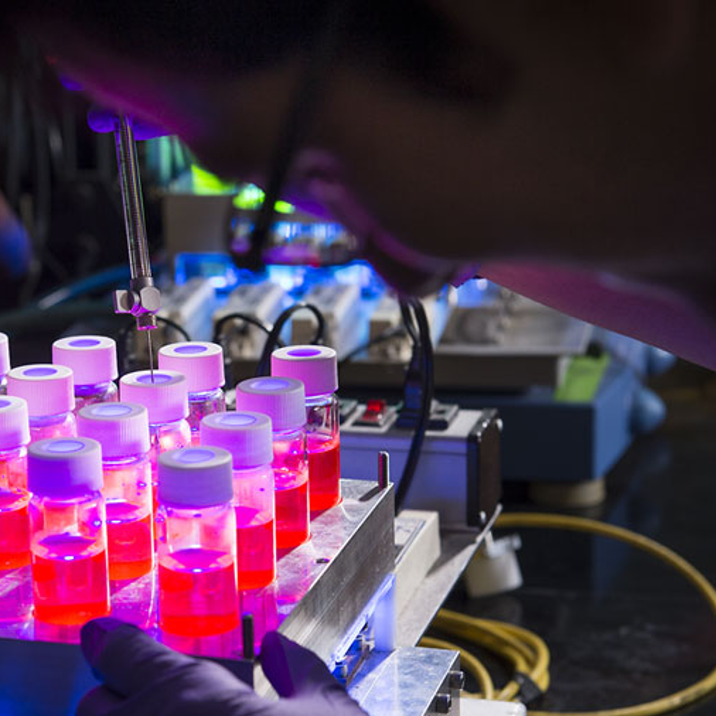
The z-distance from the camera to the yellow cable bundle seen at (538, 654) is 41 inches.
The distance from the camera to the clear glass bottle seen at (3, 501) is 31 inches.
Looking through the camera, the white vial cap seen at (194, 477) is about 29 inches away.
As the crow flies, the clear glass bottle seen at (3, 501) to the yellow cable bundle seen at (538, 654) is 14 inches.
The distance from point (621, 262) to the white vial cap seen at (194, 477) is 7 inches.
